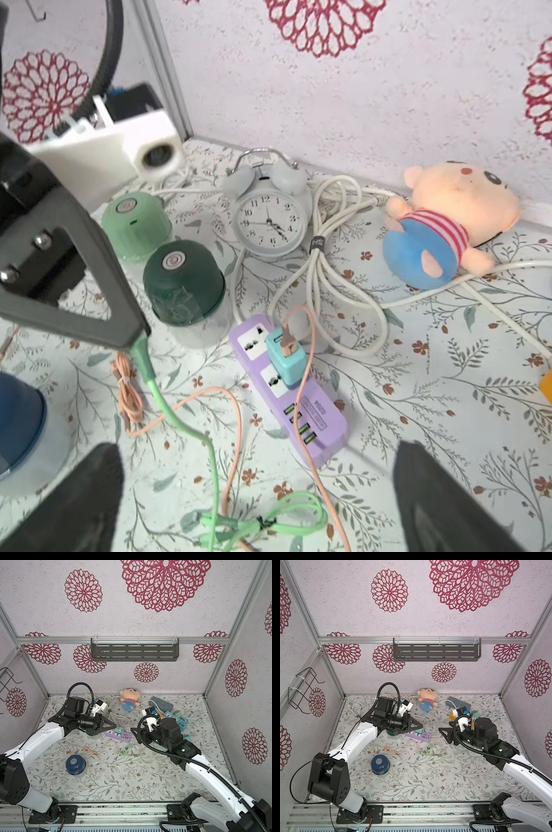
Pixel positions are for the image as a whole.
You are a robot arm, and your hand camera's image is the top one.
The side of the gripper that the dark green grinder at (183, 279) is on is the left.
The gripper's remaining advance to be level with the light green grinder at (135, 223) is 38 centimeters.
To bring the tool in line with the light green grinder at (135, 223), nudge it left.
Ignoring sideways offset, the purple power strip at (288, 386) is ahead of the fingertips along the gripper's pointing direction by 21 centimeters.
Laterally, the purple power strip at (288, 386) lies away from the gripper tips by 3 centimeters right.
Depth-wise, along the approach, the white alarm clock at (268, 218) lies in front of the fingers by 40 centimeters.
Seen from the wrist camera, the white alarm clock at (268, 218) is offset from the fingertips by 1 centimeter right.
